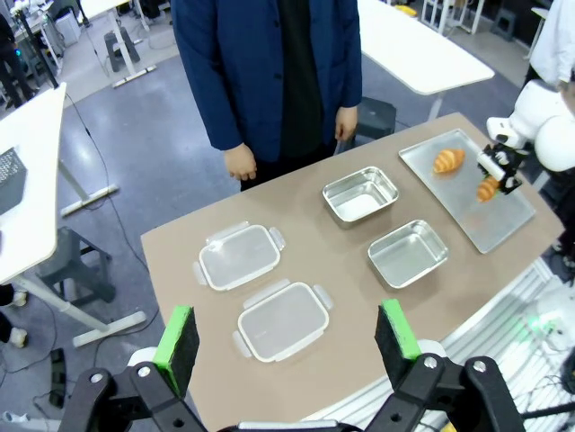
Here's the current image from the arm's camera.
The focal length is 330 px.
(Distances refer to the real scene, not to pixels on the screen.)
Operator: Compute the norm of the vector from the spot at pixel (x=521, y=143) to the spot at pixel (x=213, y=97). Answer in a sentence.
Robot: The vector from the spot at pixel (x=521, y=143) to the spot at pixel (x=213, y=97) has a length of 0.725 metres.
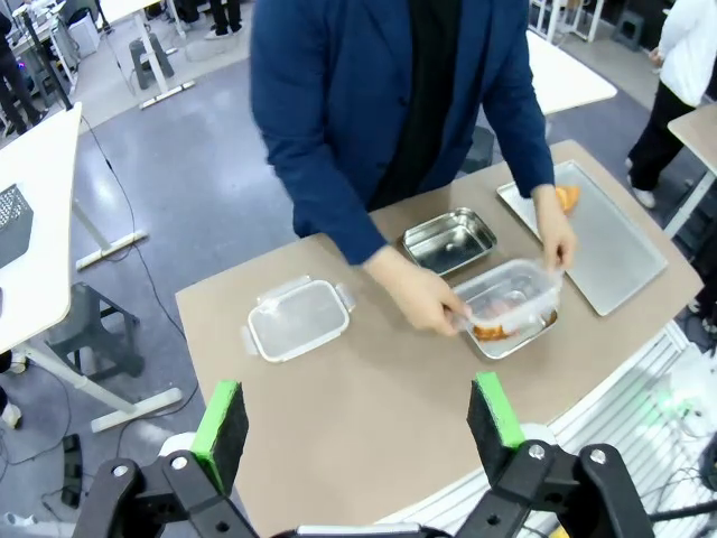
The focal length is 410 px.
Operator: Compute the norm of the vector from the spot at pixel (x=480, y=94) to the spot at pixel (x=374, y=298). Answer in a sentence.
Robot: The vector from the spot at pixel (x=480, y=94) to the spot at pixel (x=374, y=298) has a length of 0.461 metres.
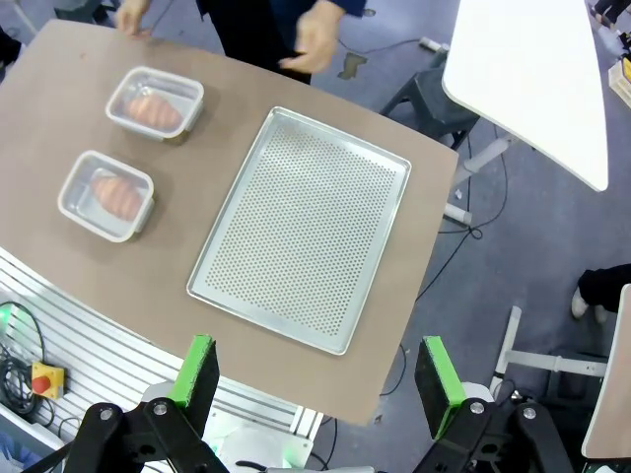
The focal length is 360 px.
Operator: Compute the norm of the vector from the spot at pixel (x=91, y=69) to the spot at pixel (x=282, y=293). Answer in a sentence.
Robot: The vector from the spot at pixel (x=91, y=69) to the spot at pixel (x=282, y=293) has a length of 0.695 metres.
